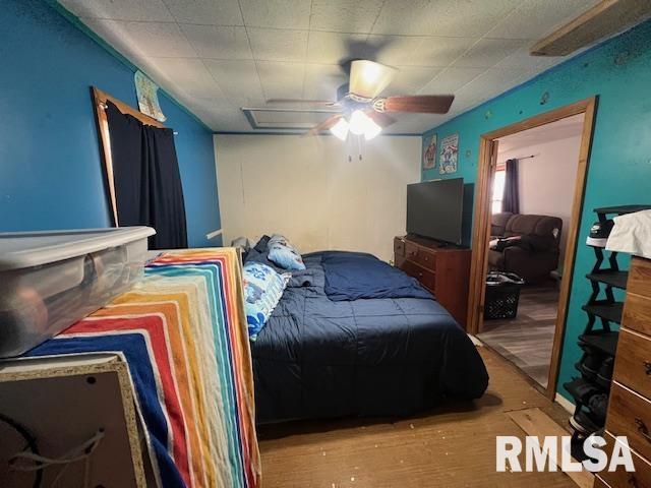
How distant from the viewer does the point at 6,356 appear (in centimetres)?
38

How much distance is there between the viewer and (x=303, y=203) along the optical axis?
390 centimetres

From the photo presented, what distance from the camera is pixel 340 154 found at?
12.6ft

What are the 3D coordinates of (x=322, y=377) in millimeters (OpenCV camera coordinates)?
(-15, 805, 1653)

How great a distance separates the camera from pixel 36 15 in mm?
1119

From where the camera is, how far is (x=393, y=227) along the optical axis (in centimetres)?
408

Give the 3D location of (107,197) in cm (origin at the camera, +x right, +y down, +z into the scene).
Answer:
(-121, -26, 153)

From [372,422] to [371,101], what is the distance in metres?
2.14

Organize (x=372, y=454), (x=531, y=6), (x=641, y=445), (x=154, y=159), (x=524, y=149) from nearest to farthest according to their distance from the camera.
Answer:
(x=641, y=445) → (x=531, y=6) → (x=372, y=454) → (x=154, y=159) → (x=524, y=149)

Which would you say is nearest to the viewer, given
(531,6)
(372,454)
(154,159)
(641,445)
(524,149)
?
(641,445)

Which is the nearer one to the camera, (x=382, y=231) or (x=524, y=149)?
(x=382, y=231)

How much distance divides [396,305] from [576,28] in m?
1.72

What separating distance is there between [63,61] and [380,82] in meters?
1.63

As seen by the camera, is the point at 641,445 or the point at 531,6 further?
the point at 531,6

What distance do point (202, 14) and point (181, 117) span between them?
1526 mm

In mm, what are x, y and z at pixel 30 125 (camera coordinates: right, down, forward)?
(-1165, -467, 1083)

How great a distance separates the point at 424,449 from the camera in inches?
61.2

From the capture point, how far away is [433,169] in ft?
11.9

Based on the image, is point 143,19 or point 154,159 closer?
point 143,19

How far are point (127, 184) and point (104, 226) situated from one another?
28cm

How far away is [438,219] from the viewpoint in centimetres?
312

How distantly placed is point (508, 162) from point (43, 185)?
628 centimetres

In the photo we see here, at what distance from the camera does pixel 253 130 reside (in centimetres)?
361
